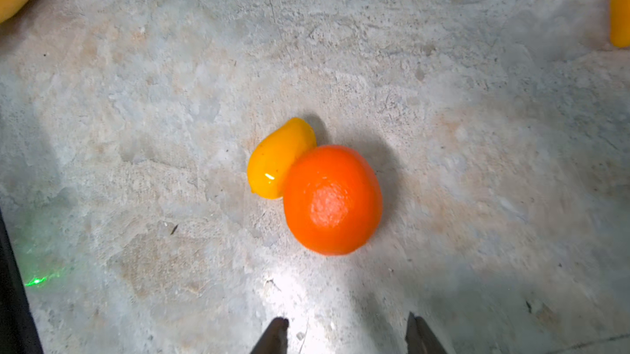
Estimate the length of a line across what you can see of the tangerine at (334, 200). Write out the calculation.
Real size: about 4.0 cm
Endpoints: (283, 200), (381, 200)
Apparent size = 381 - 283 = 98 px
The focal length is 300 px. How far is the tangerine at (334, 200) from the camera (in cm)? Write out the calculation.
Depth = focal length * real size / apparent size = 300 * 4.0 / 98 = 12.2 cm
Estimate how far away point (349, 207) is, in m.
0.11
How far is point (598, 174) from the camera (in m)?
0.12
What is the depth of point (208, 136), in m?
0.17
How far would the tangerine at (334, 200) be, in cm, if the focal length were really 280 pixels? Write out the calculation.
Depth = focal length * real size / apparent size = 280 * 4.0 / 98 = 11.4 cm
